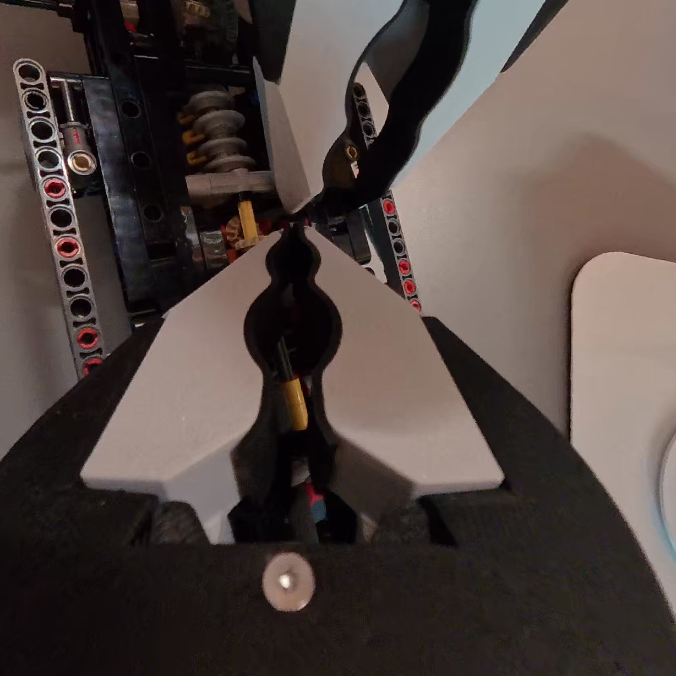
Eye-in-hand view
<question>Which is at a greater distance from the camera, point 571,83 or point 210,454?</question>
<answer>Point 571,83</answer>
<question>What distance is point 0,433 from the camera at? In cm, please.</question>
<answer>16.5 centimetres</answer>
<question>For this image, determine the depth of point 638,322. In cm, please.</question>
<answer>24.0 centimetres</answer>
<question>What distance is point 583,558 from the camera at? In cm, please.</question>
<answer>6.3 centimetres</answer>
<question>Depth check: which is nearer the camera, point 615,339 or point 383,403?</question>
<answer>Point 383,403</answer>
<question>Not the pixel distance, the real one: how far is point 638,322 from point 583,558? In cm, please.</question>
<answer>21.6 centimetres</answer>
